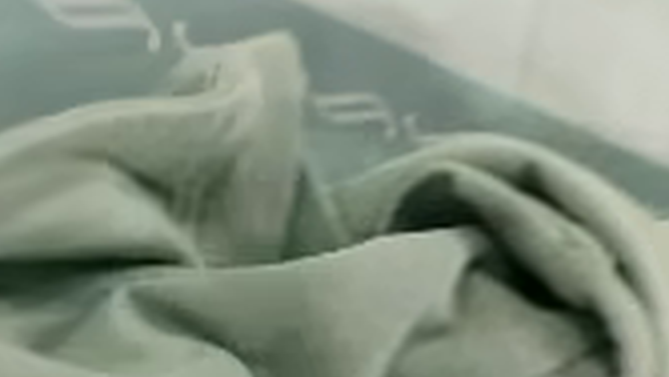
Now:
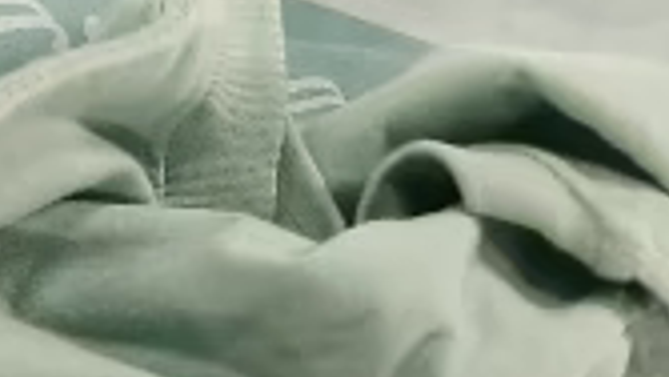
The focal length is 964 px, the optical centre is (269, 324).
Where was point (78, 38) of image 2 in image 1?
[168, 34]
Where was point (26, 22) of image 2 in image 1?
[126, 16]
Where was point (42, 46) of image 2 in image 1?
[138, 38]
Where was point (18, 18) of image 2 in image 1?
[120, 11]
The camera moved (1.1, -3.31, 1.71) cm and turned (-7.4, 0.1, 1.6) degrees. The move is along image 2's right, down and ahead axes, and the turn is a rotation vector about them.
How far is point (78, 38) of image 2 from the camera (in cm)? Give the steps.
In image 1: (168, 34)
Lens distortion: small
Corrected for the turn = (168, 34) rotated by (7.4, -0.1, -1.6) degrees = (151, -105)
Parallax in y = -105 - 38 = -143 px
Pixels from centre = -105 - 324 = -429 px
Depth = (focal length * move down - pixels from centre * move ahead) / parallax = (964 * (-3.31) - (-429) * 1.71) / (-143) = (-3190.84 - (-733.59)) / (-143) = -2457.25 / (-143) = 17.2 cm
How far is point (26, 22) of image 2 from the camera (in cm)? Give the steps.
In image 1: (126, 16)
Lens distortion: small
Corrected for the turn = (126, 16) rotated by (7.4, -0.1, -1.6) degrees = (106, -124)
Parallax in y = -124 - 22 = -146 px
Pixels from centre = -124 - 324 = -448 px
Depth = (focal length * move down - pixels from centre * move ahead) / parallax = (964 * (-3.31) - (-448) * 1.71) / (-146) = (-3190.84 - (-766.08)) / (-146) = -2424.76 / (-146) = 16.6 cm
